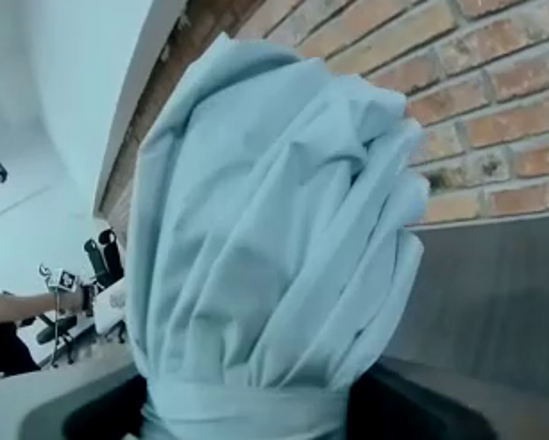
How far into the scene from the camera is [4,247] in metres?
2.50

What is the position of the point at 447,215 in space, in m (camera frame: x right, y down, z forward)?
(0.323, -0.008, 0.460)

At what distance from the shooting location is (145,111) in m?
1.03

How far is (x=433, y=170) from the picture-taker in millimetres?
440

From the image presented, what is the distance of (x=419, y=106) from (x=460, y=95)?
69mm

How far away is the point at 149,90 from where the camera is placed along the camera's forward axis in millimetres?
924

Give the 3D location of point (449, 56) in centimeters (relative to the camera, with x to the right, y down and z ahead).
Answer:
(26.4, -24.2, 33.0)

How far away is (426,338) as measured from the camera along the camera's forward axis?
28.9 centimetres

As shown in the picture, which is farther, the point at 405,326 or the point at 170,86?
the point at 170,86

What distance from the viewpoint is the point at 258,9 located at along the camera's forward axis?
482 millimetres

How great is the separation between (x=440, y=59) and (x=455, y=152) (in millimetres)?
150

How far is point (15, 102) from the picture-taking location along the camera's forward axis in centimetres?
232.8

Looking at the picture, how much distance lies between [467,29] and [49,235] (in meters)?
4.15

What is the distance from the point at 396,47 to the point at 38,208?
4.11m

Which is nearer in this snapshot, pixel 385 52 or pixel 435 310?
pixel 435 310

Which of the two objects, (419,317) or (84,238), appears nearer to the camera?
(419,317)

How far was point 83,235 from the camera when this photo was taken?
122.62 inches
